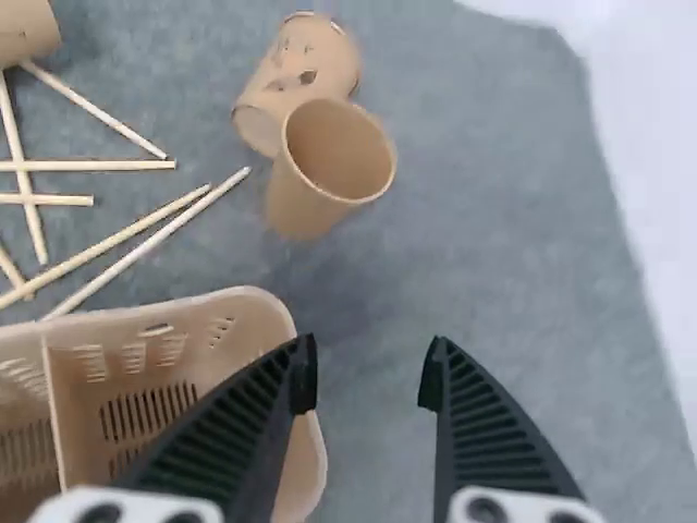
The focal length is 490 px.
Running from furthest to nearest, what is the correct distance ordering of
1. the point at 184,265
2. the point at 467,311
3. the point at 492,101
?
the point at 492,101, the point at 467,311, the point at 184,265

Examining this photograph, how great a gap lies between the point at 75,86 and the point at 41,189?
75mm

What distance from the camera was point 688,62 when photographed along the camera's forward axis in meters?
0.478

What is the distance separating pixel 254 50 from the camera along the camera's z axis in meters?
0.381

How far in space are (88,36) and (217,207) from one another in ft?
0.477

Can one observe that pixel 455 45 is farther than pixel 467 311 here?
Yes

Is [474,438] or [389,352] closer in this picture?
[474,438]

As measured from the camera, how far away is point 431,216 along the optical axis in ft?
1.296

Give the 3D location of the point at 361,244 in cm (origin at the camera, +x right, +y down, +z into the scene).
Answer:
(1.3, -0.9, 36.3)

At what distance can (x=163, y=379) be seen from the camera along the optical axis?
0.912 ft

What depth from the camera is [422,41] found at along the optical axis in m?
0.453

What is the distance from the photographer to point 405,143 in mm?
409

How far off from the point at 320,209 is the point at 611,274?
0.982ft

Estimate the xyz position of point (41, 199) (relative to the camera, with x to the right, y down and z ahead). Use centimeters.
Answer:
(-17.7, -3.3, 29.1)

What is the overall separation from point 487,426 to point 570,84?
50.9cm

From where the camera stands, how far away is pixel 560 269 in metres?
0.428

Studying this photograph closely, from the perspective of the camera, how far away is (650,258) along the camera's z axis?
48.6 cm

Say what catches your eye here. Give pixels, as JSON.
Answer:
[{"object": "basket", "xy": [164, 339]}]
